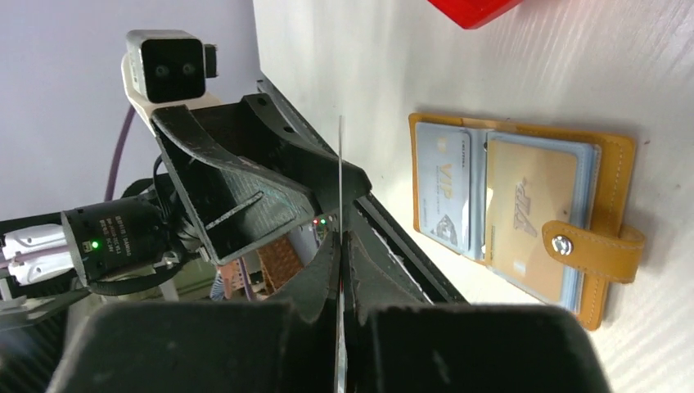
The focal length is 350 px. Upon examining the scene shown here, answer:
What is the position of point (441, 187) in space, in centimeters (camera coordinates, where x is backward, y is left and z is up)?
(-26.4, -7.2, 0.7)

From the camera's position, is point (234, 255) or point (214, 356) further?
point (234, 255)

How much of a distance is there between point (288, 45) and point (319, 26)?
0.125 meters

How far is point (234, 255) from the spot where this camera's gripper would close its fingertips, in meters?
0.082

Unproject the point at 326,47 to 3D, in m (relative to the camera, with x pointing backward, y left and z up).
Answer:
(-0.400, 0.021, 0.171)

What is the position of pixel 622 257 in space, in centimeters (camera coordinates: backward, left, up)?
(-15.1, -12.0, -2.6)

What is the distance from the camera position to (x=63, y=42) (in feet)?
1.799

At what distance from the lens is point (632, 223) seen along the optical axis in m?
0.160

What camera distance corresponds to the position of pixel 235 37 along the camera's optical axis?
26.06 inches

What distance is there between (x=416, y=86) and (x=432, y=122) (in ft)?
0.113

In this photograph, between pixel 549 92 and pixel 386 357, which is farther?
pixel 549 92

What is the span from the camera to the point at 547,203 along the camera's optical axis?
18.4 centimetres

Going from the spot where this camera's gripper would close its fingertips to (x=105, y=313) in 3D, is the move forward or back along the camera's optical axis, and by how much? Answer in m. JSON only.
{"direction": "back", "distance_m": 0.116}

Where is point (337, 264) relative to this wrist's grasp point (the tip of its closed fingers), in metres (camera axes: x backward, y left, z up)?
(0.046, 0.001, -0.003)

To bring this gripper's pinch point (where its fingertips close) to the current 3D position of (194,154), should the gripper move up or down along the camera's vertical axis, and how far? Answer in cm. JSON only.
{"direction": "up", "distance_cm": 4.1}

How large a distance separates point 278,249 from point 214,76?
538 millimetres

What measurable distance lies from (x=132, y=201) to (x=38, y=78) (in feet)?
1.571

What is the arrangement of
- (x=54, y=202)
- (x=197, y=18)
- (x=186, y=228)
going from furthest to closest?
(x=54, y=202)
(x=197, y=18)
(x=186, y=228)

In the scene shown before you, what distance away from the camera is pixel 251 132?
0.797ft

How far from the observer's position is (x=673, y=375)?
0.529ft

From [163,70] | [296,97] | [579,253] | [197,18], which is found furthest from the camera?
[197,18]

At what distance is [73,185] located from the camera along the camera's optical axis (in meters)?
0.668

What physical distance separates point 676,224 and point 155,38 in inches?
11.23

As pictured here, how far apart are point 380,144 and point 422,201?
3.43 inches

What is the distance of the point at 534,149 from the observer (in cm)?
18.4

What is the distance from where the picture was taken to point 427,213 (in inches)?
11.31
